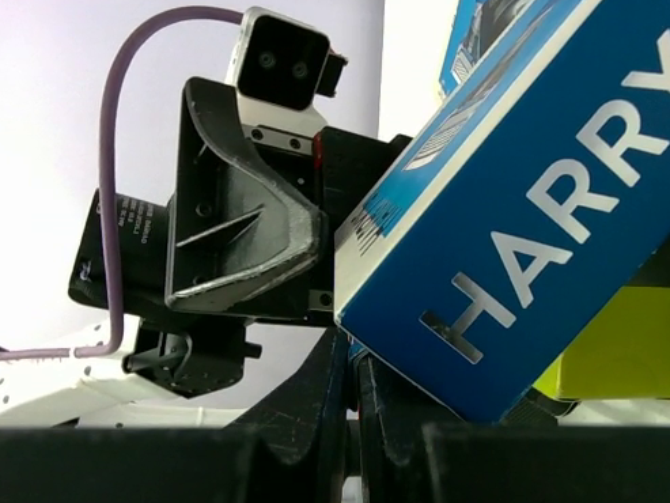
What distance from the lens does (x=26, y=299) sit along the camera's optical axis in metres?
0.805

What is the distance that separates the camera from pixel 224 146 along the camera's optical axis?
19.9 cm

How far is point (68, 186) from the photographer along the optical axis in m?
0.795

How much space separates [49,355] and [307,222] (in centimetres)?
33.9

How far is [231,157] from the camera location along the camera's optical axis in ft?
0.630

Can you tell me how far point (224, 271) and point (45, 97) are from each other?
0.723 meters

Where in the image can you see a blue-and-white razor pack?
(575, 196)

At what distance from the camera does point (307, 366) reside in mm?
109

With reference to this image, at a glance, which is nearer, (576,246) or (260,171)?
(576,246)

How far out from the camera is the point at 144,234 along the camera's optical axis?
0.285 metres

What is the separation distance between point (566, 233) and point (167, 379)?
336 millimetres

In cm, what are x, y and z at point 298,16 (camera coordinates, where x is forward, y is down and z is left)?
(81.9, -35.5, 5.5)

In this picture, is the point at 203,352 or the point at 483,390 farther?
the point at 203,352

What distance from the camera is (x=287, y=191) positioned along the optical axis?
17.0 centimetres

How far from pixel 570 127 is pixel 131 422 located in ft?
1.713

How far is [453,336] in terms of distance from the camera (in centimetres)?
8.9

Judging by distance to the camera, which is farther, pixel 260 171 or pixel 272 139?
pixel 272 139

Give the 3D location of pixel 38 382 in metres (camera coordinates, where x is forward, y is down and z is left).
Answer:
(0.403, 0.098, 0.222)
